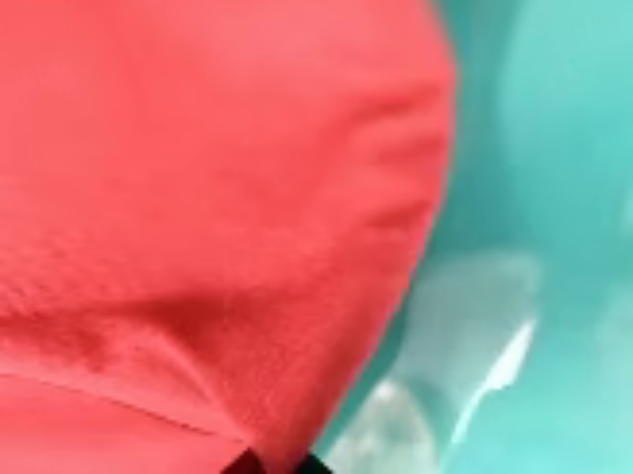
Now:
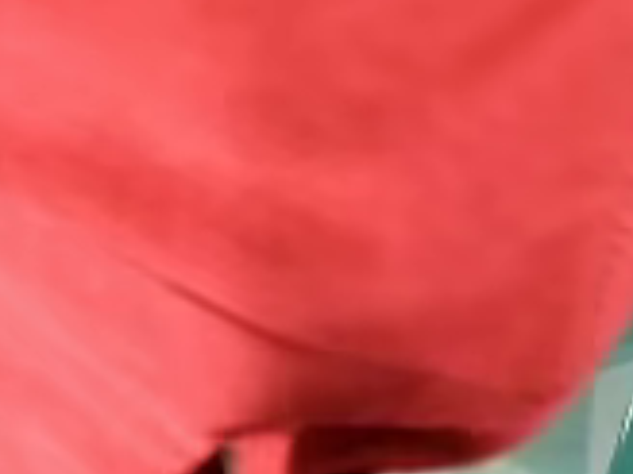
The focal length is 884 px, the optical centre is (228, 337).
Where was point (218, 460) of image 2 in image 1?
on the gripper
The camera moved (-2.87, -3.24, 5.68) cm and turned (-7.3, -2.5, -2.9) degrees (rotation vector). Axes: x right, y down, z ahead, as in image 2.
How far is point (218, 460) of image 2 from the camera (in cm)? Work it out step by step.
Match in image 1: it moves with the camera, so can't triangulate
Depth ≈ 15.6 cm
